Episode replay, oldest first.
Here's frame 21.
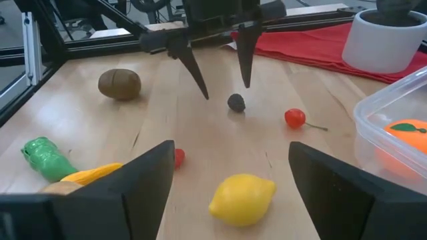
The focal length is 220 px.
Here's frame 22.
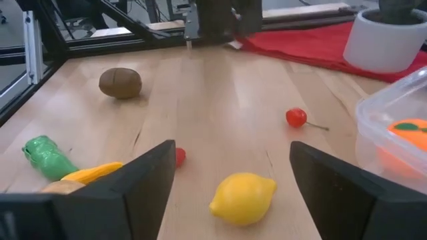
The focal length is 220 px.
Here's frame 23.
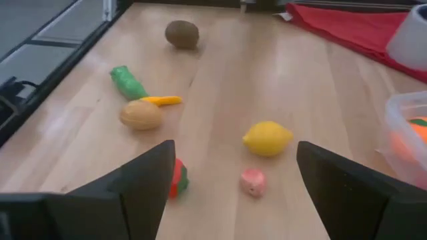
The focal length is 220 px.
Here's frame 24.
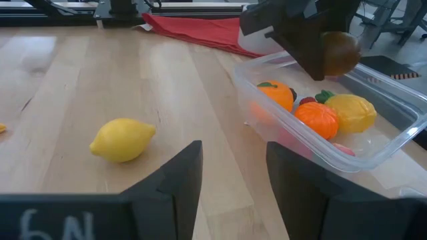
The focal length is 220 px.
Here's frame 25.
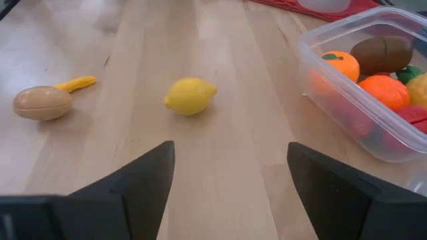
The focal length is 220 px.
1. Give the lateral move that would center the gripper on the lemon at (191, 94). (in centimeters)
left 3.4cm
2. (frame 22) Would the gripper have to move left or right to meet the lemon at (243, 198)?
right
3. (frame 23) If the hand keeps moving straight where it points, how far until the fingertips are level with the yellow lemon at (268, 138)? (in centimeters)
13.5cm
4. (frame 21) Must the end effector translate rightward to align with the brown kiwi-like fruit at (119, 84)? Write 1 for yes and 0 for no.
0
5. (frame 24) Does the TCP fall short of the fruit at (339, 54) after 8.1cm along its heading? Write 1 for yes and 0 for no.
1
